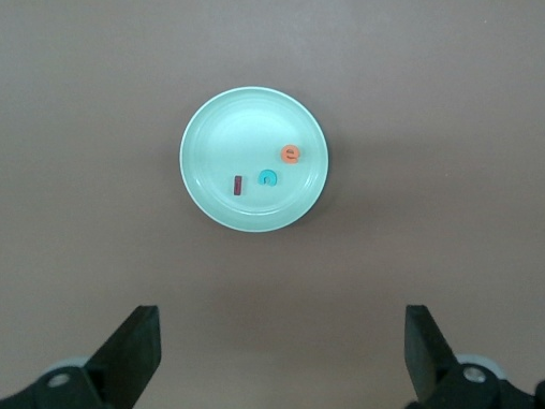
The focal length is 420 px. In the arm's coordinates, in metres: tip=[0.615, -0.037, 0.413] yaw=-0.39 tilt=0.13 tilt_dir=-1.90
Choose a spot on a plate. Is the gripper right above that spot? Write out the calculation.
Plate: at (236, 136)
Where the gripper would land: (300, 136)
Error right in the picture ≈ -0.087 m
Error up in the picture ≈ 0.001 m
Picture right, in the arm's axes = (cos(yaw), sin(yaw)) = (cos(-0.39), sin(-0.39)) = (0.925, -0.380)
Picture up, in the arm's axes = (-sin(yaw), cos(yaw)) = (0.380, 0.925)
Move = error right × picture right + error up × picture up = -0.087 × (0.925, -0.380) + 0.001 × (0.380, 0.925) = (-0.080, 0.034) m
New position = tip + move = (0.615, -0.037) + (-0.080, 0.034) = (0.535, -0.003) m
Distance to move = √((-0.080)² + 0.034²) = 0.087 m
Lined up (within 0.02 m)? 0.087 ≥ 0.02, so no
